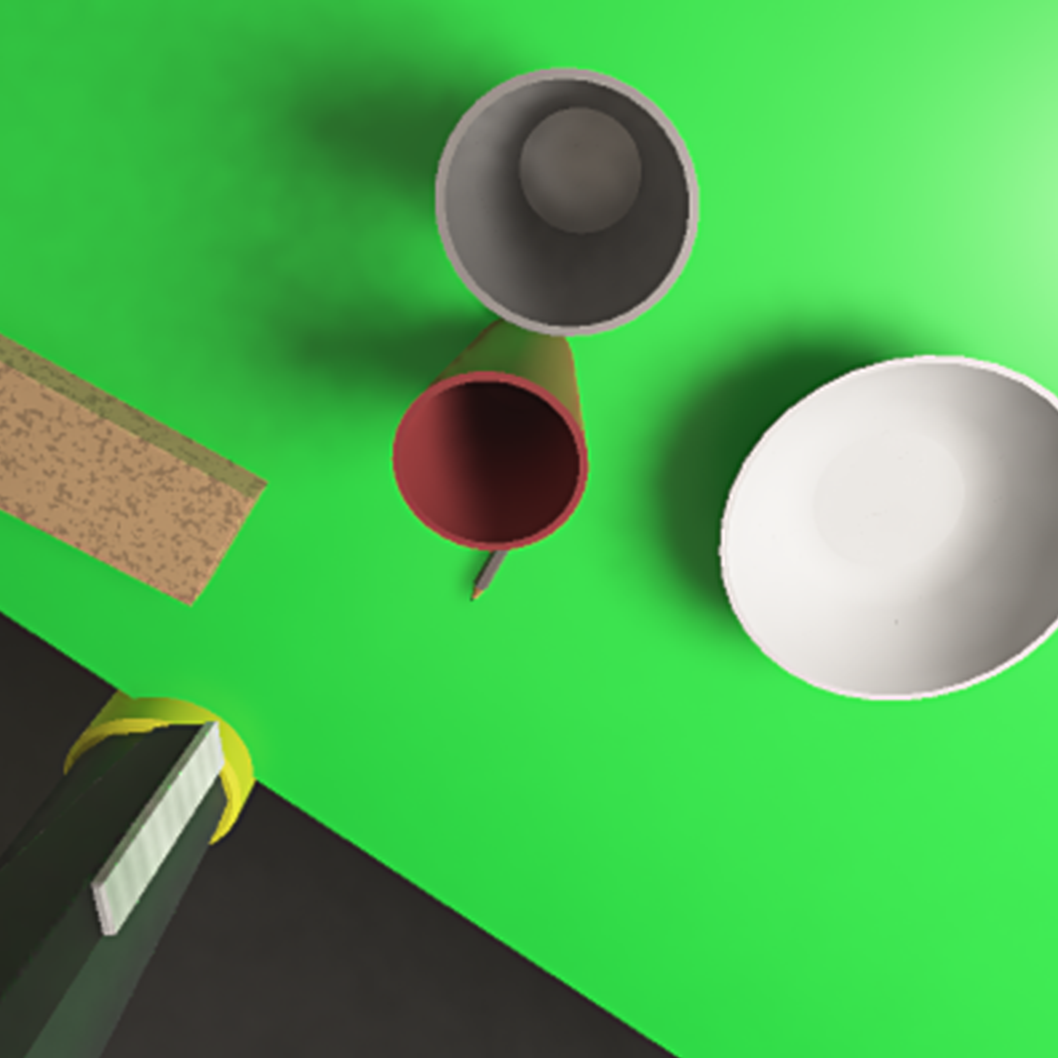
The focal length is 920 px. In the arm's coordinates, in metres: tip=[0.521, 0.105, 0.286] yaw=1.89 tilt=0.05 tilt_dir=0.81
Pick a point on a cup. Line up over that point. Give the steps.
Cup: at (567, 201)
Going straight down, the gripper lands at: (627, 290)
Gap right in the picture ≈ -0.023 m
Gap up in the picture ≈ 0.018 m
Picture right, in the arm's axes = (cos(yaw), sin(yaw)) = (cos(1.89), sin(1.89)) = (-0.314, 0.949)
Picture up, in the arm's axes = (-sin(yaw), cos(yaw)) = (-0.949, -0.314)
Move = gap right · picture right + gap up · picture up = -0.023 · (-0.314, 0.949) + 0.018 · (-0.949, -0.314) = (-0.010, -0.027) m
Goal = tip + move = (0.521, 0.105) + (-0.010, -0.027) = (0.511, 0.078) m
Length of the move = √((-0.010)² + (-0.027)²) = 0.029 m
Already lined up (within 0.02 m)? 0.029 ≥ 0.02, so no
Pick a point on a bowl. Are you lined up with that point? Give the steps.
Bowl: at (915, 527)
Going straight down, the gripper lands at: (627, 290)
Gap right in the picture ≈ 0.141 m
Gap up in the picture ≈ -0.139 m
Picture right, in the arm's axes = (cos(yaw), sin(yaw)) = (cos(1.89), sin(1.89)) = (-0.314, 0.949)
Picture up, in the arm's axes = (-sin(yaw), cos(yaw)) = (-0.949, -0.314)
Move = gap right · picture right + gap up · picture up = 0.141 · (-0.314, 0.949) + (-0.139) · (-0.949, -0.314) = (0.088, 0.177) m
Goal = tip + move = (0.521, 0.105) + (0.088, 0.177) = (0.609, 0.282) m
Length of the move = √(0.088² + 0.177²) = 0.198 m
Lined up (within 0.02 m)? 0.198 ≥ 0.02, so no
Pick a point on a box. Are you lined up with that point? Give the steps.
Box: at (44, 444)
Going straight down, the gripper lands at: (627, 290)
Gap right in the picture ≈ -0.257 m
Gap up in the picture ≈ -0.084 m
Picture right, in the arm's axes = (cos(yaw), sin(yaw)) = (cos(1.89), sin(1.89)) = (-0.314, 0.949)
Picture up, in the arm's axes = (-sin(yaw), cos(yaw)) = (-0.949, -0.314)
Move = gap right · picture right + gap up · picture up = -0.257 · (-0.314, 0.949) + (-0.084) · (-0.949, -0.314) = (0.160, -0.218) m
Goal = tip + move = (0.521, 0.105) + (0.160, -0.218) = (0.681, -0.113) m
Length of the move = √(0.160² + (-0.218)²) = 0.270 m
Lined up (within 0.02 m)? 0.270 ≥ 0.02, so no
